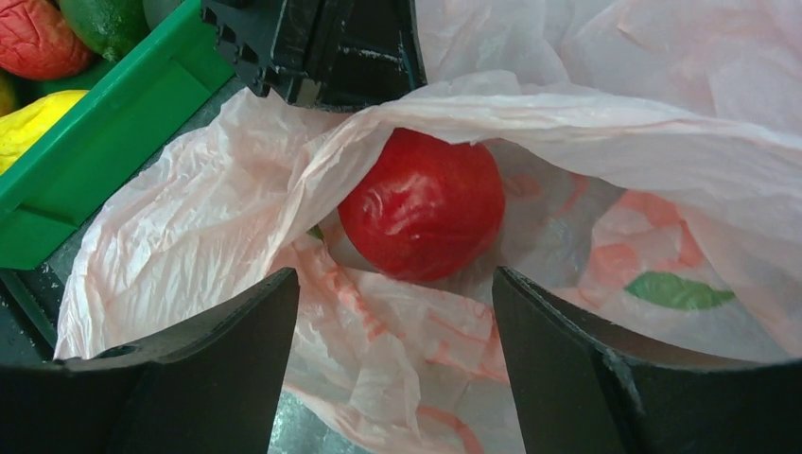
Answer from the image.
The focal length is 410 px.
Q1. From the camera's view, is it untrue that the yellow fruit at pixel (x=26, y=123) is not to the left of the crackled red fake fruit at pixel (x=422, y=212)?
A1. yes

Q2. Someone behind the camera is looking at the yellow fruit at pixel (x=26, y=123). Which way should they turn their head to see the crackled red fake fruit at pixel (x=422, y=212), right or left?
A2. right

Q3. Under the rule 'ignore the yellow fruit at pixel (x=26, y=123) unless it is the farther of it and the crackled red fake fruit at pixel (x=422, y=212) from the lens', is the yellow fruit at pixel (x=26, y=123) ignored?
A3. no

